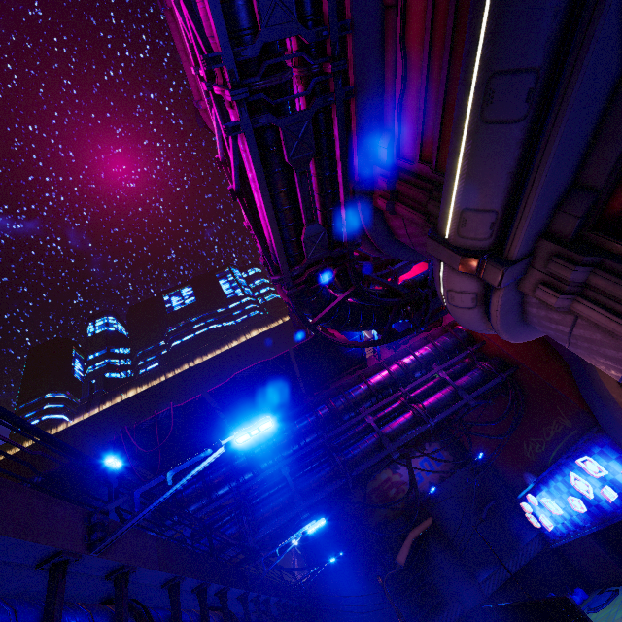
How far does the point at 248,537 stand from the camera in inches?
532

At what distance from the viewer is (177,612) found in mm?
6414

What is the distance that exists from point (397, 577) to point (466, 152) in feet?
85.6

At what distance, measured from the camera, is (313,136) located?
7.01 m

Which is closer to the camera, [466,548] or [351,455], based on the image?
[351,455]

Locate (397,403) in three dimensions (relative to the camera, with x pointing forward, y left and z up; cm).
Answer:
(1791, -501, -534)

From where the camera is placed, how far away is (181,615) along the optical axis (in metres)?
6.46

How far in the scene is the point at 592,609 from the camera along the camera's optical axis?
17.3 m

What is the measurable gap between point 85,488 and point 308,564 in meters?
17.6

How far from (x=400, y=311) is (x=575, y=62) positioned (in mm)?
10749

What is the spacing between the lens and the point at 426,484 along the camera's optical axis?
85.4 ft

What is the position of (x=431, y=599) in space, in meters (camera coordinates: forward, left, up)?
(19.83, -7.71, -18.37)

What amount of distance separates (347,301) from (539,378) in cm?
1184

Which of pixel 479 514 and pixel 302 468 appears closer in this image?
pixel 302 468

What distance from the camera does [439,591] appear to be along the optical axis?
815 inches

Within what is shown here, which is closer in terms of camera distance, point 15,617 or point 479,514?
point 15,617

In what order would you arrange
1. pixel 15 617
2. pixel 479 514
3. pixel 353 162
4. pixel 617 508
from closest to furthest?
pixel 15 617
pixel 353 162
pixel 617 508
pixel 479 514

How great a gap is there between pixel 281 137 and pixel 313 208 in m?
1.91

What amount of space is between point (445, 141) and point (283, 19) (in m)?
3.89

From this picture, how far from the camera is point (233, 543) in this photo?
1209 cm

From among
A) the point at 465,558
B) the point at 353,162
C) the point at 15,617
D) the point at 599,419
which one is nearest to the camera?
the point at 15,617

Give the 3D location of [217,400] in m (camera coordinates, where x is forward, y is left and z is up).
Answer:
(14.73, 4.44, -4.26)

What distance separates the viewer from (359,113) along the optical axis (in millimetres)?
7445
